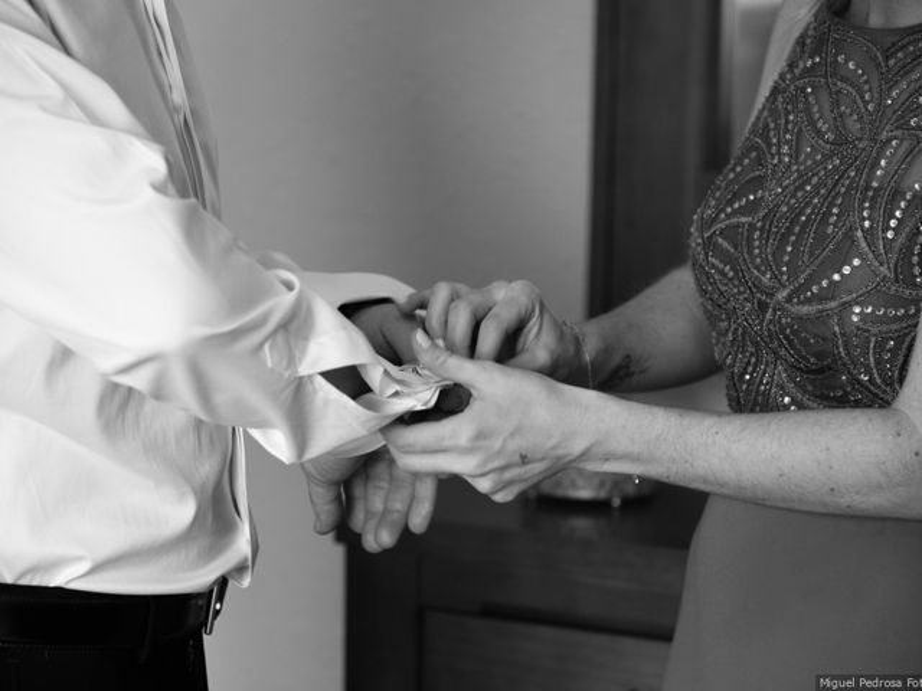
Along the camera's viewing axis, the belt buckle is 135 centimetres out.
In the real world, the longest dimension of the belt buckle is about 4 centimetres.
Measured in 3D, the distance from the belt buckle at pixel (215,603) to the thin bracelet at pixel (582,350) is 34 centimetres.
